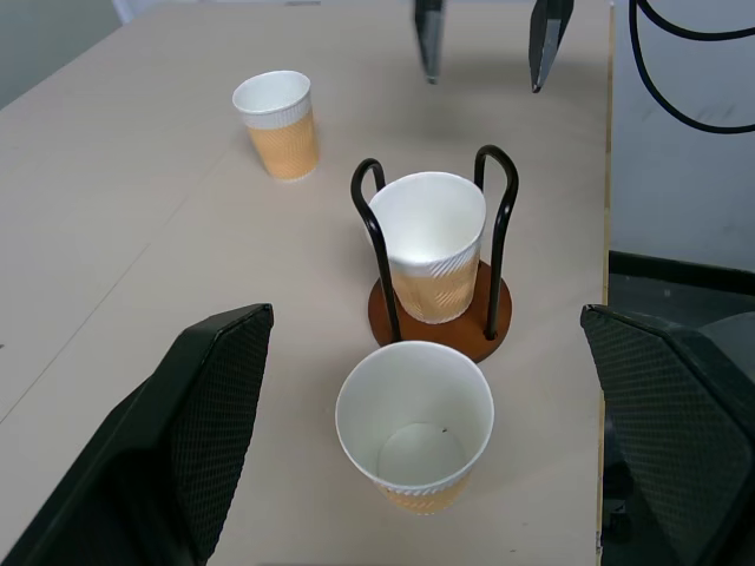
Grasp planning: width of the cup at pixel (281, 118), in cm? Approximately 5.9 cm.
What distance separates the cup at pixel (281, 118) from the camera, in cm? Approximately 40.7 cm.
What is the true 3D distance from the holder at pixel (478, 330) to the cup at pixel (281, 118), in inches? Approximately 9.8 in.
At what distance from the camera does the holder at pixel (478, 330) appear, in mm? Approximately 327 mm.
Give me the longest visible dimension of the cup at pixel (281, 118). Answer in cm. Approximately 10.0 cm.
